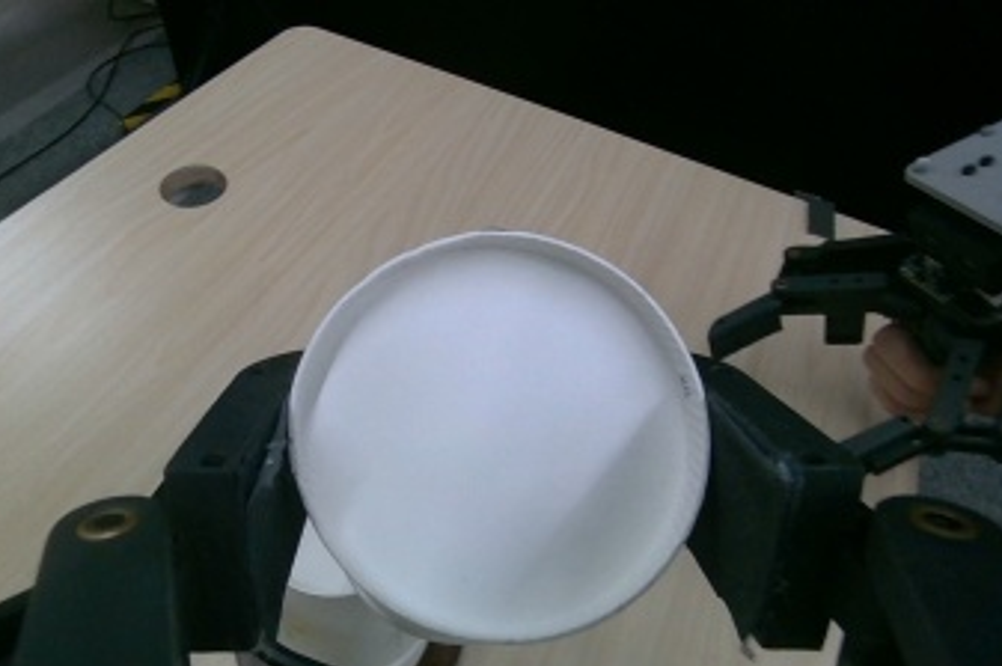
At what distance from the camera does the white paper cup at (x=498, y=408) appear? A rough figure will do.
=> 85 millimeters
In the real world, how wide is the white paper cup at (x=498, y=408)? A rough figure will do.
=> 53 millimeters
